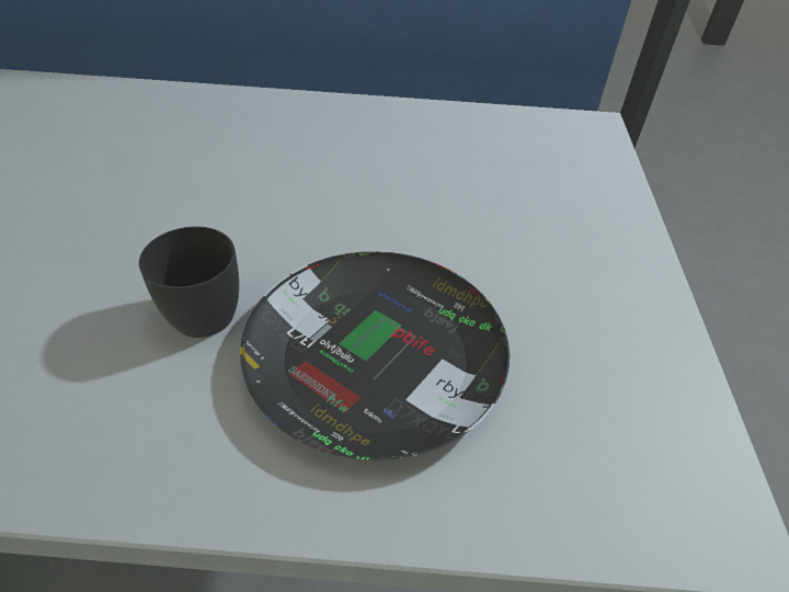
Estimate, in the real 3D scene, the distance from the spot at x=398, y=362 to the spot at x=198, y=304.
150 mm
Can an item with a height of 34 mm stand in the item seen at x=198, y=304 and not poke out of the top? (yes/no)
yes
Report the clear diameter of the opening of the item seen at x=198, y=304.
64 mm
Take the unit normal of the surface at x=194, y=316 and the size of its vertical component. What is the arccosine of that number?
83°
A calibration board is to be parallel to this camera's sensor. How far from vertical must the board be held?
45°
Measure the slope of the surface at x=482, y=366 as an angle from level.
26°
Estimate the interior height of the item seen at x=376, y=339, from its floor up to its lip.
17 mm
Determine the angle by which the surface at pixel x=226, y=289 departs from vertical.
3°
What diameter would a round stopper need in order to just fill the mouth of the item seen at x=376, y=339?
194 mm
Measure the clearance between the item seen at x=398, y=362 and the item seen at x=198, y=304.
14 mm
